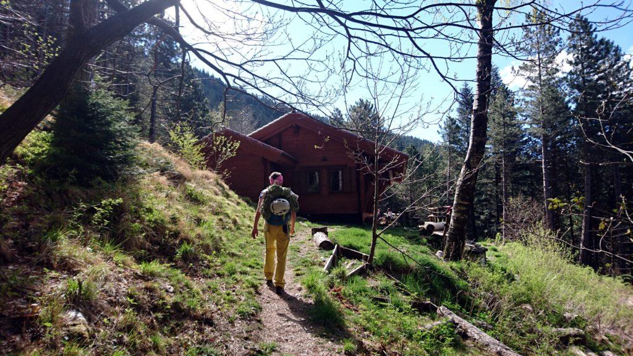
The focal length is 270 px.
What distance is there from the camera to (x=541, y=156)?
85.9 ft

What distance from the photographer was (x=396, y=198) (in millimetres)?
36062

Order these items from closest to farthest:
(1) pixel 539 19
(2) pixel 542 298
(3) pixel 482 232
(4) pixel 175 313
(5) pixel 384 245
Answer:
(1) pixel 539 19, (4) pixel 175 313, (2) pixel 542 298, (5) pixel 384 245, (3) pixel 482 232

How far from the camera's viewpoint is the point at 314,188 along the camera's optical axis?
1564 cm

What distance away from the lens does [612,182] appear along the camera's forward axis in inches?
881

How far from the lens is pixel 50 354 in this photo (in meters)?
2.06

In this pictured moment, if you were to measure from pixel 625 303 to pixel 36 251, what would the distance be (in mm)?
12907

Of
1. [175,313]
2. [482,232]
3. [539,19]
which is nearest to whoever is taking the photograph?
[539,19]

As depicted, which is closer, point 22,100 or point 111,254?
point 22,100

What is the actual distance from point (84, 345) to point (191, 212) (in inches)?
166

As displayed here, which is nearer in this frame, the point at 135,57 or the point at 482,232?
the point at 135,57

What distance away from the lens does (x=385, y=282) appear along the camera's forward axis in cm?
537

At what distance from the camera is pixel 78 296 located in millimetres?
2633

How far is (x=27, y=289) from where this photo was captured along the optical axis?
2.49 meters

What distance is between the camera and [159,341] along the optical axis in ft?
9.04

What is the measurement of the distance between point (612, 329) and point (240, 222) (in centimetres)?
952

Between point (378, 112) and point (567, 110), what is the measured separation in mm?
23425

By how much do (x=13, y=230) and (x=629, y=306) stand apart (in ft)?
43.5

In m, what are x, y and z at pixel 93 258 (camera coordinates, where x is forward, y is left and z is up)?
(3.30, 2.71, -0.98)

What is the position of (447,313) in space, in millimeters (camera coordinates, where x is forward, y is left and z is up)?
(4551, -2183, -2266)

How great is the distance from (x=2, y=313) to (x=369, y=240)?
722cm

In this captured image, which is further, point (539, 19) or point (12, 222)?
point (12, 222)

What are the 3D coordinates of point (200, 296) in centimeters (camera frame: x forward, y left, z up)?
(378, 161, -164)
